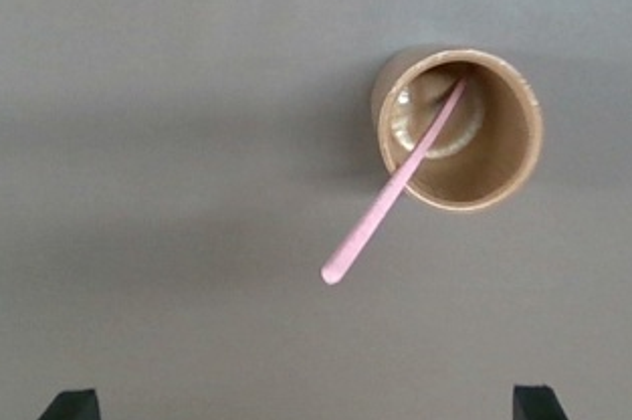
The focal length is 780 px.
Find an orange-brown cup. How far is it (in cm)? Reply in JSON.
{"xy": [481, 160], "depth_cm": 45.1}
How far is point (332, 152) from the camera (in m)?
0.510
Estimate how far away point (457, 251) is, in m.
0.519
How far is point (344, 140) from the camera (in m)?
0.509
